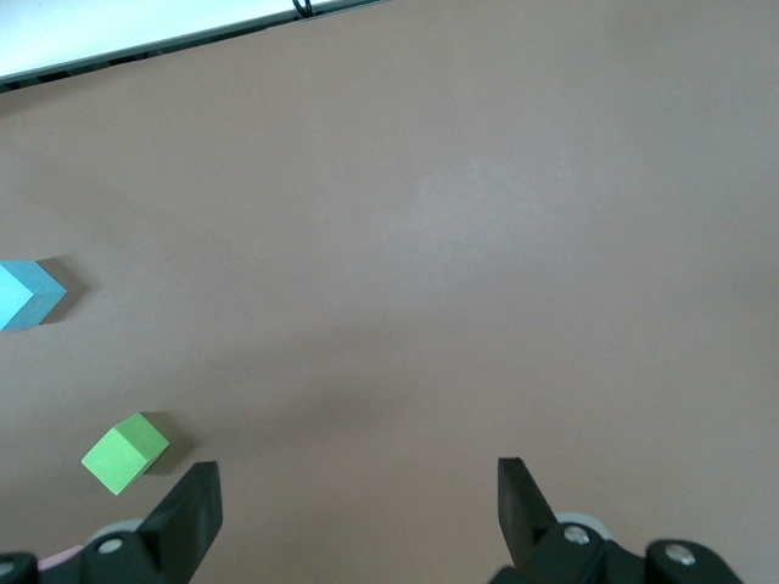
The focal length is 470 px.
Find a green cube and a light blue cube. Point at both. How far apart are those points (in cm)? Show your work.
Green cube: pixel (123, 453), depth ≈ 56.4 cm
Light blue cube: pixel (26, 292), depth ≈ 55.3 cm
Gap across the image ≈ 22.3 cm
Depth gap = 56.4 - 55.3 = 1.1 cm
Distance = sqrt(gap across the image^2 + depth gap^2) = sqrt(22.3^2 + 1.1^2) = 22.3 cm
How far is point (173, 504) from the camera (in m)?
0.12
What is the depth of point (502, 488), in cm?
14.3
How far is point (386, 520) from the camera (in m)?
0.62
